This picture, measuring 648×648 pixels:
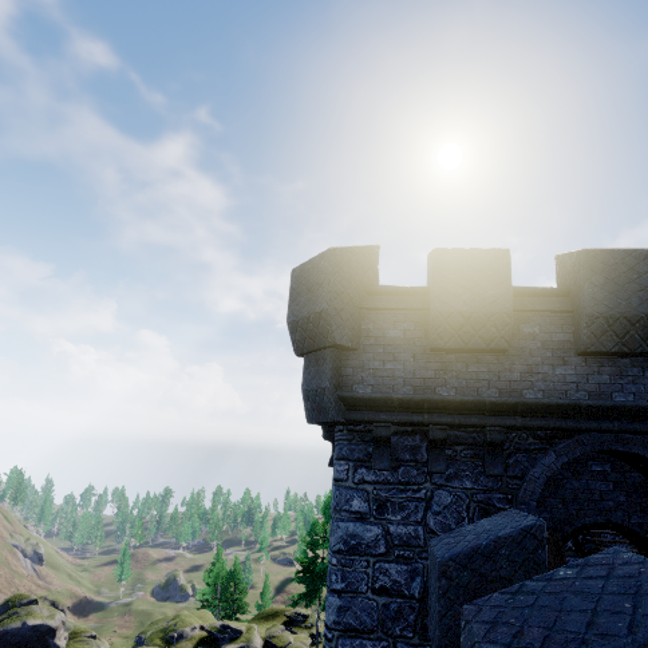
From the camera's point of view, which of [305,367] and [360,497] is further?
[305,367]

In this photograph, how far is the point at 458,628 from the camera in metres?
4.41

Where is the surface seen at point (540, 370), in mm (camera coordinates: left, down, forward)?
(-3824, 828, 7243)

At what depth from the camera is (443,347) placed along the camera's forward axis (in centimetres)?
737

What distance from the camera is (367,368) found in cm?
774

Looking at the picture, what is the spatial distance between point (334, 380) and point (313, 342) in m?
0.87

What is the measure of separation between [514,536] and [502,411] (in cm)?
289

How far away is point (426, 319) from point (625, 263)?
348 cm

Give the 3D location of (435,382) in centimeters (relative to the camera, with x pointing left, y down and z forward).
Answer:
(-201, 106, 746)

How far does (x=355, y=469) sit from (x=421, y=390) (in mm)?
1898

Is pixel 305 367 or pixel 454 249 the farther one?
pixel 305 367

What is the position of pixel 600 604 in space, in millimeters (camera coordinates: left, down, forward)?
(-1661, 1685, 2308)

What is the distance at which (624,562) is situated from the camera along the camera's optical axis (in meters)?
2.72

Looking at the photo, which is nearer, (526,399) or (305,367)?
(526,399)

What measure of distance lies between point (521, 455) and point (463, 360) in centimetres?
200

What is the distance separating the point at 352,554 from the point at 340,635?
51.3 inches

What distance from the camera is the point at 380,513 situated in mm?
7338

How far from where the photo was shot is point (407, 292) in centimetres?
812

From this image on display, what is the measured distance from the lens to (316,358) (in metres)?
8.07

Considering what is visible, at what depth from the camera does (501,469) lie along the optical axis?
7.10m

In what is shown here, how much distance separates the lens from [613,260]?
23.4 feet
